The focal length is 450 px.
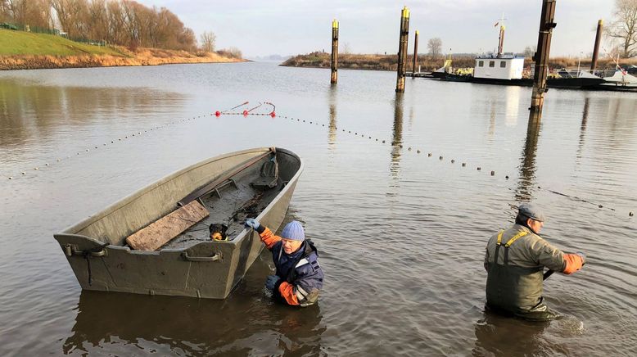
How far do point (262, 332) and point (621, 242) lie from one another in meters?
7.07

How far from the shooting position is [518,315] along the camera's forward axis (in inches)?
226

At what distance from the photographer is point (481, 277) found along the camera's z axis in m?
7.13

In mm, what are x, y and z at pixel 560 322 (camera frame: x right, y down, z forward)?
(3144, 1867, 5848)

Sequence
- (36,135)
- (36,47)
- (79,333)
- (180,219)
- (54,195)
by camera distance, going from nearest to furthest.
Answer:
(79,333) < (180,219) < (54,195) < (36,135) < (36,47)

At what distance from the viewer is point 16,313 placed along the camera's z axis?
587 cm

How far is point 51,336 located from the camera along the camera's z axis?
214 inches

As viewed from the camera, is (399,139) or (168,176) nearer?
(168,176)

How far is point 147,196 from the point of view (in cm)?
786

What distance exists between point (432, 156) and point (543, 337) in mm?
11007

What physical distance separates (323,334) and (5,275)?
16.2 feet

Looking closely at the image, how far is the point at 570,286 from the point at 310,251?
4.04m

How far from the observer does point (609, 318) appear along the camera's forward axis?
6.02m

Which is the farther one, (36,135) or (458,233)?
(36,135)

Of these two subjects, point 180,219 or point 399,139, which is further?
point 399,139

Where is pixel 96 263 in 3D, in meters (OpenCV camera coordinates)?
(-2.94, 1.12, 5.95)

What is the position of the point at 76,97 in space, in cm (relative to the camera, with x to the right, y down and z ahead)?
(-1712, -576, 3184)

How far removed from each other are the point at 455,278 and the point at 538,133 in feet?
56.8

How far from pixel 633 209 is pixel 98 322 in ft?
36.9

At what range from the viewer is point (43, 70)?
2459 inches

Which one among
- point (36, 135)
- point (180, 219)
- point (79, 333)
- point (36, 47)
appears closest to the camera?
point (79, 333)

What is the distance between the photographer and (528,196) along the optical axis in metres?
11.5

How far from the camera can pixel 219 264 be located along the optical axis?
5.81m
